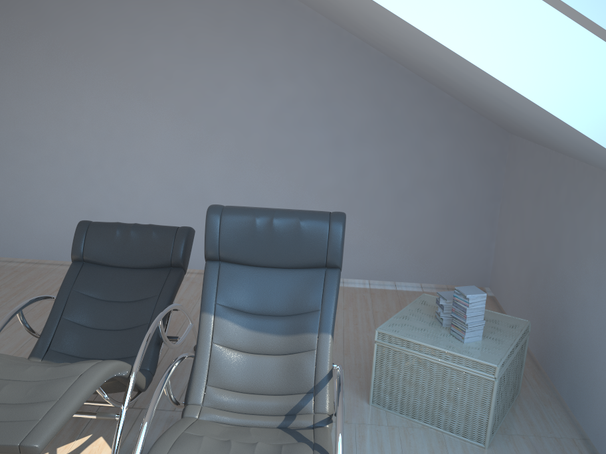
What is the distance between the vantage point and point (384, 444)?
325 cm

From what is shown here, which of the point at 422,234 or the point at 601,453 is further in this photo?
the point at 422,234

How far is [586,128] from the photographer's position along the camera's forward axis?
234cm

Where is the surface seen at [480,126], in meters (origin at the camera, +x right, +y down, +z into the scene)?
(1.57, -0.89, 5.18)

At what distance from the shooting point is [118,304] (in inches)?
139

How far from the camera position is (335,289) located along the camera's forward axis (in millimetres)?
3015

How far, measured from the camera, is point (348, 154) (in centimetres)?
532

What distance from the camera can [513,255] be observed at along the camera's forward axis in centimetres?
487

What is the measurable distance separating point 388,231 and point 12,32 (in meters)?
3.79

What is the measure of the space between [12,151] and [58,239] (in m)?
0.91

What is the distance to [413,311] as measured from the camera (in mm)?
3768

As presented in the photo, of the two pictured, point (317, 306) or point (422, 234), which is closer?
point (317, 306)

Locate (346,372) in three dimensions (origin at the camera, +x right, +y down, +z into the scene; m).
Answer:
(0.30, 0.99, 3.99)

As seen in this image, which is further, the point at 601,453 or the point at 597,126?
the point at 601,453

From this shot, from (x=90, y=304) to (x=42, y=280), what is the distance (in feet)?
7.05

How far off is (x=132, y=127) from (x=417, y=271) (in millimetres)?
2959

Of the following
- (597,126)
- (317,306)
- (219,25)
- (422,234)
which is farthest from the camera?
(422,234)

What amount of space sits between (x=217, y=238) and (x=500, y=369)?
1678 mm

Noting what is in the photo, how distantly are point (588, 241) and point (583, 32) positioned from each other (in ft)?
5.24

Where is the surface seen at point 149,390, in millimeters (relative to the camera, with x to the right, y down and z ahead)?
(-954, 1017, 3681)

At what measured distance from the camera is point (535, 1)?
7.33 ft

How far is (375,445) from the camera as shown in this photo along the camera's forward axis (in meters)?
3.23

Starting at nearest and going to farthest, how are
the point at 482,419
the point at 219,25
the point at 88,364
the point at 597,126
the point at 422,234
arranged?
the point at 597,126, the point at 88,364, the point at 482,419, the point at 219,25, the point at 422,234
